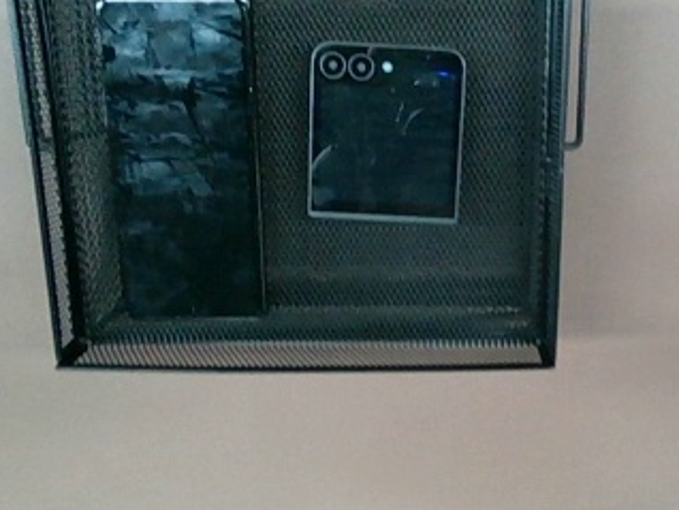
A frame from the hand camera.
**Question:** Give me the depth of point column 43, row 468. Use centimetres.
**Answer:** 61.5cm

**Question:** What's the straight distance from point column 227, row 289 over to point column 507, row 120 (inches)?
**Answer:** 6.5in

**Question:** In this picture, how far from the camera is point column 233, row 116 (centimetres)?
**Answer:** 40.2cm

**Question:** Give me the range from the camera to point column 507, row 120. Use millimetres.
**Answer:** 400mm

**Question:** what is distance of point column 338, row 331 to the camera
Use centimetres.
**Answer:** 43.4cm

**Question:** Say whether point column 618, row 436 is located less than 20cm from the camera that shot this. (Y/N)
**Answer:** N

